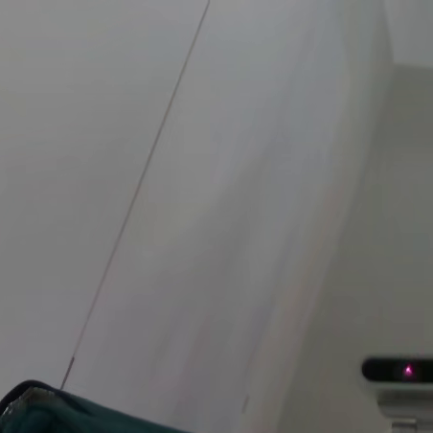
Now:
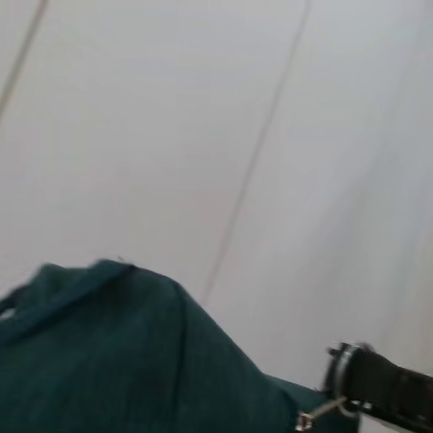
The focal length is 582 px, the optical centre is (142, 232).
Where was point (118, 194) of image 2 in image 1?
[12, 183]
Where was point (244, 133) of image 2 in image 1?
[145, 116]
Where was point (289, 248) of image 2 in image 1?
[184, 230]
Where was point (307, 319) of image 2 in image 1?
[198, 297]
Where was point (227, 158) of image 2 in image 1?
[127, 142]
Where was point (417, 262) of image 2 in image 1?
[297, 237]
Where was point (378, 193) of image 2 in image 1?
[267, 174]
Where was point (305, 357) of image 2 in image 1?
[194, 333]
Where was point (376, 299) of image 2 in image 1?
[261, 273]
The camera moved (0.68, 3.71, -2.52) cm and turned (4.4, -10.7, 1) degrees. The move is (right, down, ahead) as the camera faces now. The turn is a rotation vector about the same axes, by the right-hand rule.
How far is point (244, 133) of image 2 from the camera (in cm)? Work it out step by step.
Same point in image 1: (145, 116)
Lens distortion: small
With the camera's turn undone = (145, 116) rotated by (-4.4, 10.7, -1) degrees = (253, 159)
Shift in y = 159 - 133 = 26 px
Pixels from centre = 159 - 232 = -73 px
Depth = (focal length * move down - pixels from centre * move ahead) / shift = (582 * 3.71 - (-73) * (-2.52)) / 26 = (2159.22 - 183.96) / 26 = 1975.26 / 26 = 76.0 cm
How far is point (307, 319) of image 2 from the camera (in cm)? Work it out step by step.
Same point in image 1: (198, 297)
Lens distortion: small
With the camera's turn undone = (198, 297) rotated by (-4.4, 10.7, -1) degrees = (314, 344)
Shift in y = 344 - 319 = 25 px
Pixels from centre = 344 - 232 = 112 px
Depth = (focal length * move down - pixels from centre * move ahead) / shift = (582 * 3.71 - 112 * (-2.52)) / 25 = (2159.22 - (-282.24)) / 25 = 2441.46 / 25 = 97.7 cm
